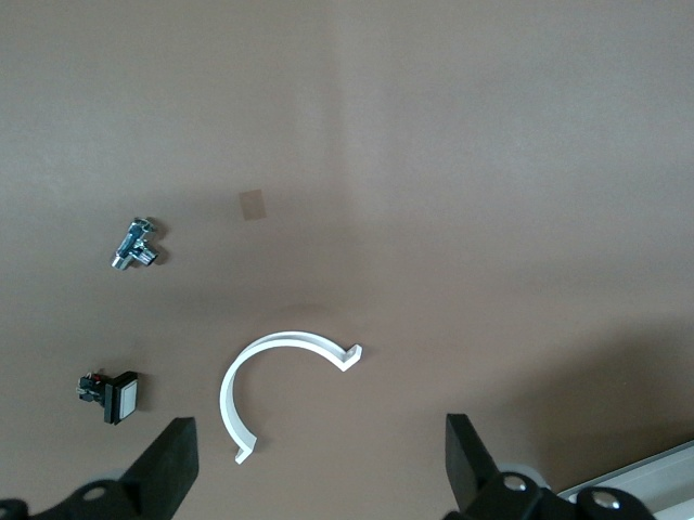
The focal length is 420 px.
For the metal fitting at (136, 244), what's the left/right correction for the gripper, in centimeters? left 21.0 centimeters
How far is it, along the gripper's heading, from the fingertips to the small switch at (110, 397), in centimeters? 28.1 centimeters
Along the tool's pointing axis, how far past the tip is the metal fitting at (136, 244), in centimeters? 27.1 centimeters
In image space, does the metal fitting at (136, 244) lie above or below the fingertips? above
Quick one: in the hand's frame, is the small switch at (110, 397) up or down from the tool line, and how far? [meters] down 0.107 meters
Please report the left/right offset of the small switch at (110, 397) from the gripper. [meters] left 0.252 meters
